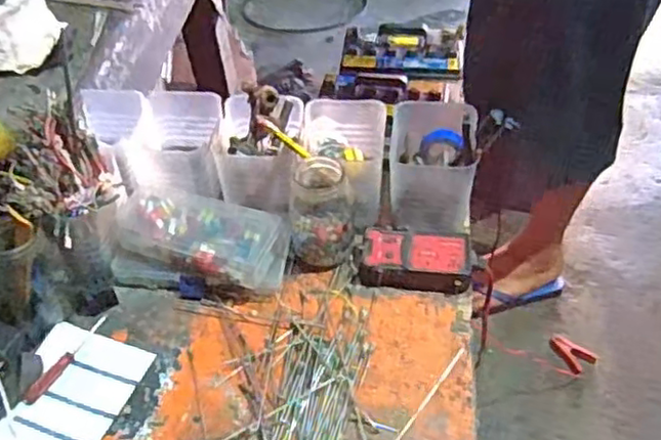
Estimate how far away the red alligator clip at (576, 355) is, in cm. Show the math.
Endpoints: (550, 338), (595, 365)
Physical span ≈ 8.8 cm
Span in pixels = √((595 - 550)² + (365 - 338)²) = 52 px
Focal length ≈ 680 px
Distance = focal length · physical span / span in pixels = 680 · 8.8 / 52 = 115.1 cm
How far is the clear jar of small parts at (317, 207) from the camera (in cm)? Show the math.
Endpoints: (320, 155), (323, 271)
Physical span ≈ 11.4 cm
Span in pixels = √((323 - 320)² + (271 - 155)²) = 116 px
Distance = focal length · physical span / span in pixels = 680 · 11.4 / 116 = 66.8 cm
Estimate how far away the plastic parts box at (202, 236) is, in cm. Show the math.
Endpoints: (116, 218), (286, 261)
Physical span ≈ 17.7 cm
Span in pixels = √((286 - 116)² + (261 - 218)²) = 175 px
Distance = focal length · physical span / span in pixels = 680 · 17.7 / 175 = 68.8 cm
